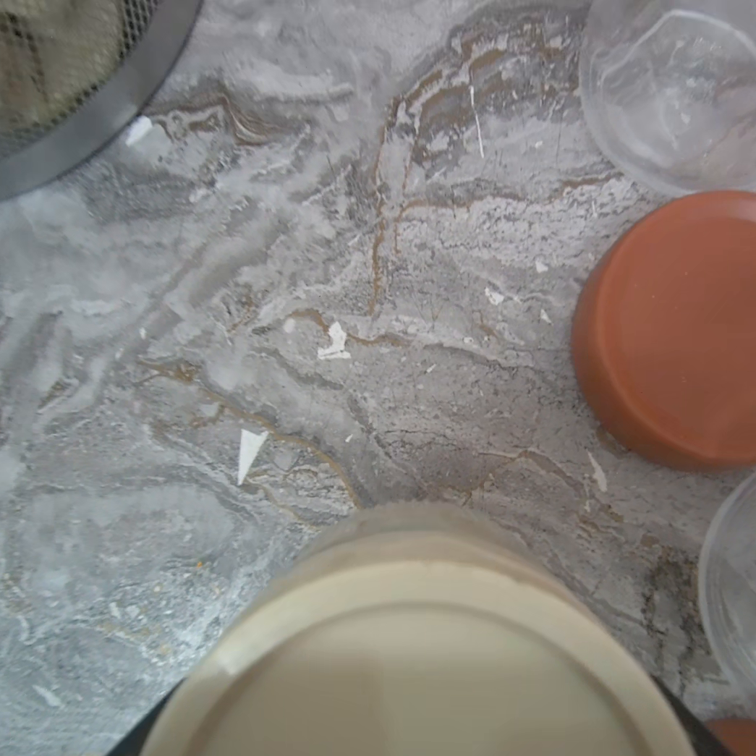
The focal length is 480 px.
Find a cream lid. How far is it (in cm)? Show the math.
Pixel: (417, 715)
Endpoints: (162, 714), (671, 714)
Span in pixels = 671 - 162 = 509 px
Physical span: about 6.9 cm
Distance = focal length * physical span / span in pixels = 480 * 6.9 / 509 = 6.5 cm
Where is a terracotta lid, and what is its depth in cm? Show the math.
Pixel: (721, 315)
Endpoints: (704, 193), (735, 466)
Span in pixels = sqrt((735 - 704)^2 + (466 - 193)^2) = 275 px
Physical span: about 8.1 cm
Distance = focal length * physical span / span in pixels = 480 * 8.1 / 275 = 14.1 cm
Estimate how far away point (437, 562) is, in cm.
6.5
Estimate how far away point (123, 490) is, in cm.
18.5
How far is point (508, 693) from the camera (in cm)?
6.6
